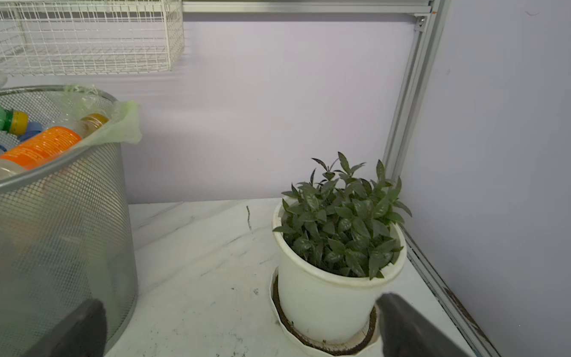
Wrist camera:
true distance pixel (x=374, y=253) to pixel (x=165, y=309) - 309 mm
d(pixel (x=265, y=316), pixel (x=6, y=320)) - 313 mm
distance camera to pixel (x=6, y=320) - 249 mm
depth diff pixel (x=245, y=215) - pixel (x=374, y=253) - 263 mm
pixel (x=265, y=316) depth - 449 mm
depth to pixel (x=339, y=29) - 527 mm
